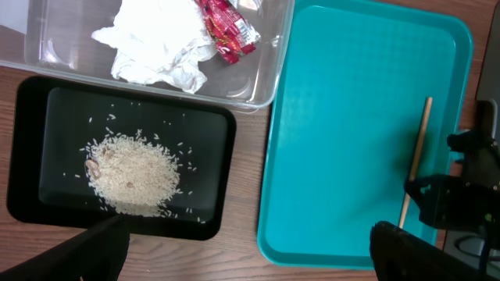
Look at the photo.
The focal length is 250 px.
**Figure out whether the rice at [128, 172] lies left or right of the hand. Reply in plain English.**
The lateral correction needed for the rice at [128, 172] is to the left.

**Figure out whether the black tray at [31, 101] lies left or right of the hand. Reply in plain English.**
The lateral correction needed for the black tray at [31, 101] is to the left.

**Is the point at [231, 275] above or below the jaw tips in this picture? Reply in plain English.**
In the picture, the point at [231, 275] is below the jaw tips.

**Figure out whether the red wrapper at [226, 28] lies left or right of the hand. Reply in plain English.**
The lateral correction needed for the red wrapper at [226, 28] is to the left.

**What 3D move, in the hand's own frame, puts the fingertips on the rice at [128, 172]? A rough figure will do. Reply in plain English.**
In the end effector's frame, the offset from the fingertips to the rice at [128, 172] is 18 cm to the left, 13 cm down and 24 cm forward.

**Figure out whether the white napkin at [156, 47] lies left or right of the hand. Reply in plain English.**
The lateral correction needed for the white napkin at [156, 47] is to the left.

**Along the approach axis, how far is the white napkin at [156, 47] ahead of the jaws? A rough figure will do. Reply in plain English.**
The axial distance from the jaws to the white napkin at [156, 47] is 28 cm.

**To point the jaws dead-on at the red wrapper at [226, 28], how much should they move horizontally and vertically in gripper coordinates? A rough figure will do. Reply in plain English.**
The sideways and vertical offset from the gripper's axis to the red wrapper at [226, 28] is 3 cm to the left and 6 cm up.

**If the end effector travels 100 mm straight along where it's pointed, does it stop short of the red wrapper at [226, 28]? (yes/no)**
yes

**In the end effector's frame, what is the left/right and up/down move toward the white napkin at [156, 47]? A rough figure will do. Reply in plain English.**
The alignment correction needed for the white napkin at [156, 47] in the gripper's frame is 12 cm to the left and 4 cm up.

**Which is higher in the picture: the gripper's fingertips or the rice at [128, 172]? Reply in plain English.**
The rice at [128, 172] is higher in the picture.

